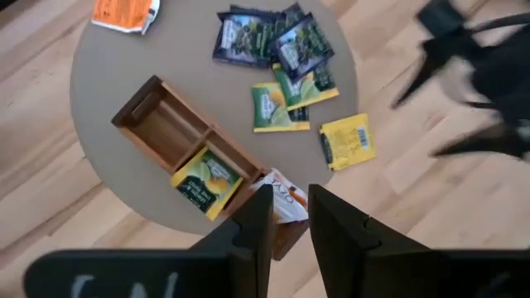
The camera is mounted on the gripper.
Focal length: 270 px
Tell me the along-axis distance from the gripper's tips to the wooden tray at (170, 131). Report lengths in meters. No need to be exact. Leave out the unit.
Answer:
0.23
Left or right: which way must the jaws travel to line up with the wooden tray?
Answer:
left
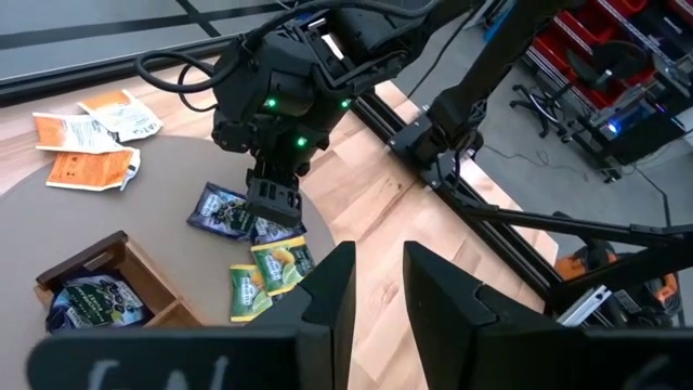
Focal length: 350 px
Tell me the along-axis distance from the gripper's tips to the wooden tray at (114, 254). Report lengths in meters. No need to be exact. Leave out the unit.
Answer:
0.18
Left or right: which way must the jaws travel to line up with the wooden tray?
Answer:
left
